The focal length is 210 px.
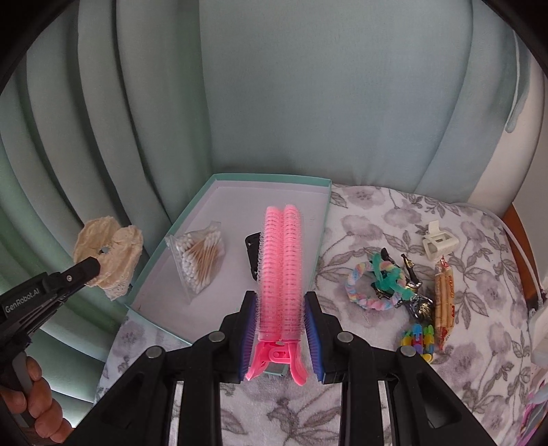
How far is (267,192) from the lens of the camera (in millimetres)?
374

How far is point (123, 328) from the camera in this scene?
0.232m

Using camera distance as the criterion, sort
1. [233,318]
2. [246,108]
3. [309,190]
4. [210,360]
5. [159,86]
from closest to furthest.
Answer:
[210,360] → [233,318] → [159,86] → [246,108] → [309,190]

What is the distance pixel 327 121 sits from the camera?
0.908 feet

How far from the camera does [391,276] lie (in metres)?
0.201

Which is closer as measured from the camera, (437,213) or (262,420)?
(262,420)

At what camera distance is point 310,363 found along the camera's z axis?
0.629 ft

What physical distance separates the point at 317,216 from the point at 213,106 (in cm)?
25.6

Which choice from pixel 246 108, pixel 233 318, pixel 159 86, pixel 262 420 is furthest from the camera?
pixel 246 108

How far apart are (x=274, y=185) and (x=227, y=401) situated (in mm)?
341

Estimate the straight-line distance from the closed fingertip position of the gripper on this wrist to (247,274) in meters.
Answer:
0.148

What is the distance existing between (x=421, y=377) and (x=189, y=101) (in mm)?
404

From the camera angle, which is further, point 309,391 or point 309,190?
point 309,190

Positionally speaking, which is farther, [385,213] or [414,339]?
[385,213]

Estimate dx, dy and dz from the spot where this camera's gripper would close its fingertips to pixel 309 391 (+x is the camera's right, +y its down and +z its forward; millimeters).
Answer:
(31, 114, 42)

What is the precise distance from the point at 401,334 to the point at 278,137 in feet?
1.103

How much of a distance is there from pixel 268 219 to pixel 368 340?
173mm

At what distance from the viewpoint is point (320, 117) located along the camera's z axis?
275 mm

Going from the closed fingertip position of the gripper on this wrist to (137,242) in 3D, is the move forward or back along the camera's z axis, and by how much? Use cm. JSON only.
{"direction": "forward", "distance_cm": 4.2}

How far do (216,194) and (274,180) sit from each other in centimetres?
12.0

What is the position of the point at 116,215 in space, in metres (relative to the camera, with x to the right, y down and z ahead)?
(-0.234, -0.038, 0.237)

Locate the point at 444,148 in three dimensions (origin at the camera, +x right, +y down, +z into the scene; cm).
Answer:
(26.2, -14.6, 22.8)

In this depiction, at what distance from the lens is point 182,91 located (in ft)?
0.792

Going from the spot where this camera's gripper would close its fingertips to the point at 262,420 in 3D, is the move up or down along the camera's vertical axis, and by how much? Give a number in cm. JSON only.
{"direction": "down", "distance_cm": 14.3}

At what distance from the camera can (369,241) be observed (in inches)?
11.03

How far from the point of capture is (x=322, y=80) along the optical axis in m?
0.223

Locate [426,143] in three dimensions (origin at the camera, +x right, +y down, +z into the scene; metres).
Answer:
(0.233, -0.153, 0.242)
